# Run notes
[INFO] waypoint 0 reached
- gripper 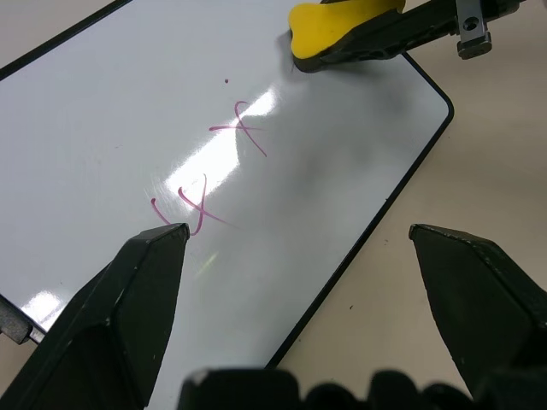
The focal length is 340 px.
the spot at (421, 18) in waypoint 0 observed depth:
16.1 cm
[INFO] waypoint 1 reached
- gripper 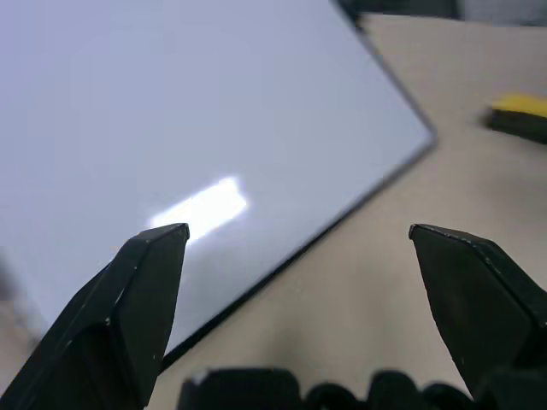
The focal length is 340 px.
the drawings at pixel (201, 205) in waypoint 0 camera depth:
18.9 cm
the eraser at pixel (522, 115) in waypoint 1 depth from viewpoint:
26.8 cm
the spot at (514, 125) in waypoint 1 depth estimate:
27.8 cm
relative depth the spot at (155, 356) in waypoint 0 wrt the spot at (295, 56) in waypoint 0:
-12.7 cm
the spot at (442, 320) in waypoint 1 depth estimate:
8.6 cm
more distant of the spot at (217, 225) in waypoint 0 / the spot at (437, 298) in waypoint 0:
the spot at (217, 225) in waypoint 0
